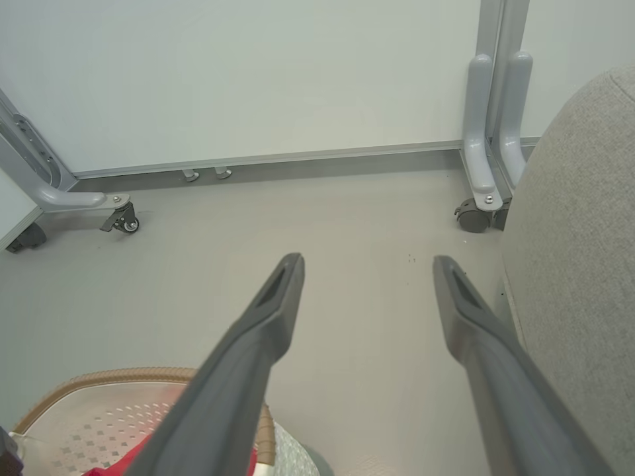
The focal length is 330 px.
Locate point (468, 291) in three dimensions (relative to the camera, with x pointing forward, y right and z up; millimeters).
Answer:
(88, 43, -15)

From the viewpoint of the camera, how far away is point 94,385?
0.325 metres

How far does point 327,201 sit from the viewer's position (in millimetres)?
696

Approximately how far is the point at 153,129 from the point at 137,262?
28.7 cm

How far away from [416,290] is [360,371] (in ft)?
0.497

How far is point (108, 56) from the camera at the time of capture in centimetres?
63.2

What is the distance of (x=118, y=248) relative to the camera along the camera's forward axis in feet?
2.415

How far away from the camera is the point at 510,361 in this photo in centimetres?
6.6

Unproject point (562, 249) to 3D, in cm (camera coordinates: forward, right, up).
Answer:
(21.3, 17.6, -0.8)

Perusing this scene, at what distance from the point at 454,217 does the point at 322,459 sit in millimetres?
443

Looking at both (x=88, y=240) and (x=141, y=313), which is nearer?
(x=141, y=313)

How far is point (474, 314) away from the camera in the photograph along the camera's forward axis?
0.080 metres

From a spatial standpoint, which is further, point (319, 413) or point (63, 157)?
point (63, 157)

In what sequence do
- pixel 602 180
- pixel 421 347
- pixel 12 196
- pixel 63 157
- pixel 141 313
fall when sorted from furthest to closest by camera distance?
1. pixel 63 157
2. pixel 12 196
3. pixel 141 313
4. pixel 421 347
5. pixel 602 180

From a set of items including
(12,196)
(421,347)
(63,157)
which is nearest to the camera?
(421,347)

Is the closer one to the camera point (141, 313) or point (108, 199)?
point (141, 313)

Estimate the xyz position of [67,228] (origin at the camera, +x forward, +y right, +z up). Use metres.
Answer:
(0.836, -0.600, 0.023)

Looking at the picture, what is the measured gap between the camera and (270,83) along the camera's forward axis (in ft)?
2.029

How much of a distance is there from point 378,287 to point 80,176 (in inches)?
31.75

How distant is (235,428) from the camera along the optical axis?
6.4 cm

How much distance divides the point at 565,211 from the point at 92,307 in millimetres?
735

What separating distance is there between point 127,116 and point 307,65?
40.9cm

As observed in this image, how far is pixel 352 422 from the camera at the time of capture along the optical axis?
0.390m
